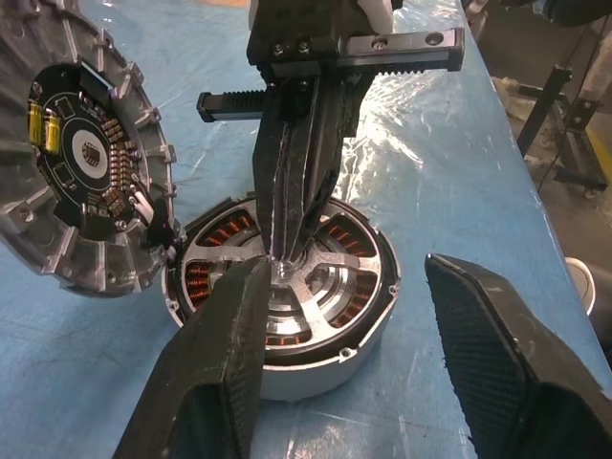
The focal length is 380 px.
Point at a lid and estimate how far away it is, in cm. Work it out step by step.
Position in the image: (86, 153)
Edges: (88, 21), (88, 295)
Size in the image = 295 − 21 = 274 px
True size ≈ 8.6 cm
Depth = focal length × true size / size in the image = 380 × 8.6 / 274 = 11.9 cm
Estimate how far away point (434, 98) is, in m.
0.366
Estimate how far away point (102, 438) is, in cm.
12.6
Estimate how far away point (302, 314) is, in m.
0.134
